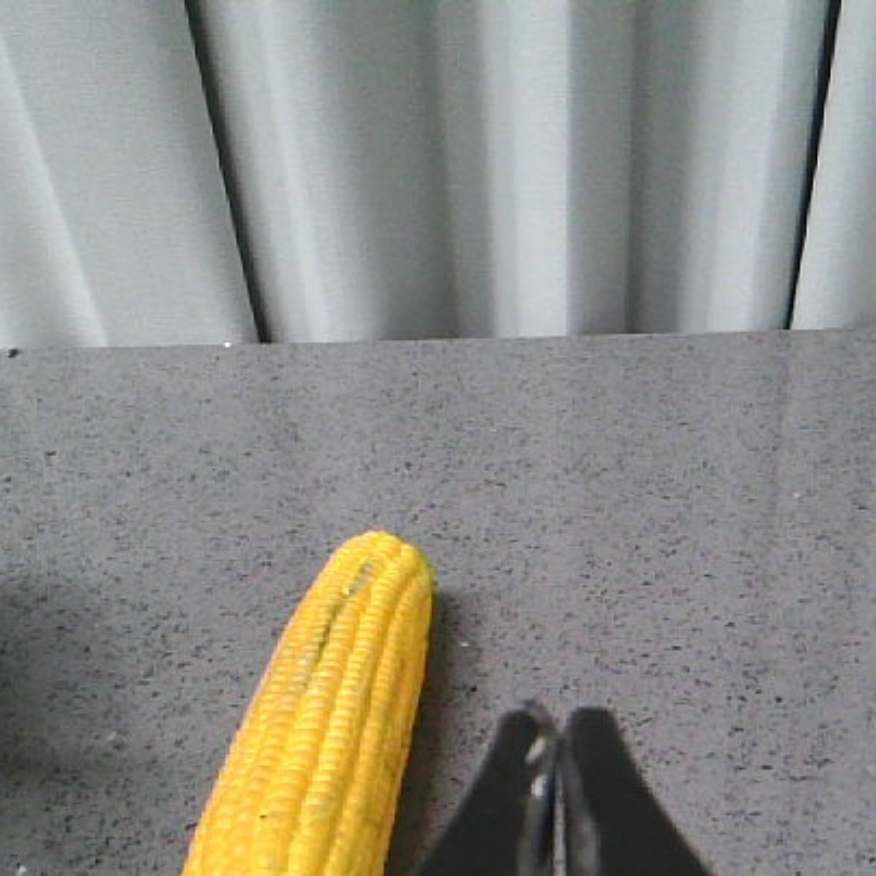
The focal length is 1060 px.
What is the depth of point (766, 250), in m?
0.59
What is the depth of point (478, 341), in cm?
59.8
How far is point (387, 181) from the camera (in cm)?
56.2
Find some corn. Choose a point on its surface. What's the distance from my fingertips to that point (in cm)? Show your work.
Where the fingertips would meet: at (563, 785), depth ≈ 11.7 cm
Corn: at (291, 844), depth ≈ 26.3 cm
Ahead = object depth − fingertip depth = 26.3 − 11.7 = 14.6 cm
Right of the fingertips ≈ -6.6 cm
Down from the fingertips ≈ 5.4 cm
Straight-line distance = √(ahead² + right² + down²) = √(14.6² + (-6.6)² + 5.4²) = 16.9 cm
